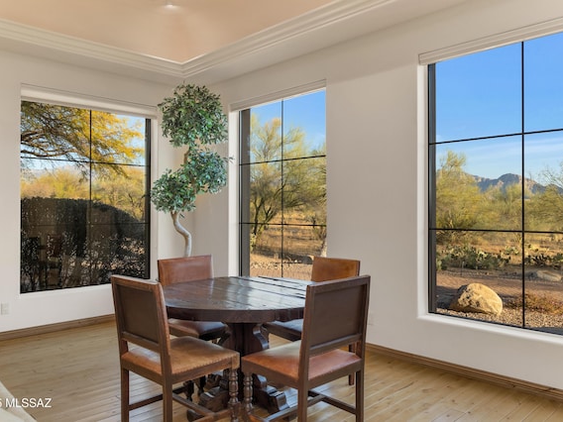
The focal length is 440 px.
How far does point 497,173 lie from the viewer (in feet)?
10.9

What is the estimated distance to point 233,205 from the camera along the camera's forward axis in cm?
537

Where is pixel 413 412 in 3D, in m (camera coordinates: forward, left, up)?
(2.70, -0.81, -1.24)

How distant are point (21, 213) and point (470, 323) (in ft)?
14.4

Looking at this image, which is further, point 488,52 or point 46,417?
point 488,52

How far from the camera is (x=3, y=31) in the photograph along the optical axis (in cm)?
395

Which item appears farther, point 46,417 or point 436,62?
point 436,62

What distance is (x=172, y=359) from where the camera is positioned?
226cm

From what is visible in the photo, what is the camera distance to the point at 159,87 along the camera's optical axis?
216 inches

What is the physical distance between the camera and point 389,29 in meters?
3.80

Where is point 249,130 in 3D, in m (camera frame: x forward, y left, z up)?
(5.37, 0.39, 0.99)

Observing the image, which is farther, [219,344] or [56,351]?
[56,351]

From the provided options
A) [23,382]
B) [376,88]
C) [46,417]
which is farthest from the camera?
[376,88]

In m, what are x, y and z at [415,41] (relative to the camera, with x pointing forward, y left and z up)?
(3.62, -1.11, 1.40)

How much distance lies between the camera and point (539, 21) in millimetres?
2992

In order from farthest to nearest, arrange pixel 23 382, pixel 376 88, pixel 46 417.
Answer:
pixel 376 88 → pixel 23 382 → pixel 46 417

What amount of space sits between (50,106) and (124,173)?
1064mm

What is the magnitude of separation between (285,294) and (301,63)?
2.69 meters

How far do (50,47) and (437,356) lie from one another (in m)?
4.46

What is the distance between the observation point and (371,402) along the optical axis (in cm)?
284

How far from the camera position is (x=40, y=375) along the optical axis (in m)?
3.36

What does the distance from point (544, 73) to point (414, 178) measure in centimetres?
116

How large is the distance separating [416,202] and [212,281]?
5.78ft
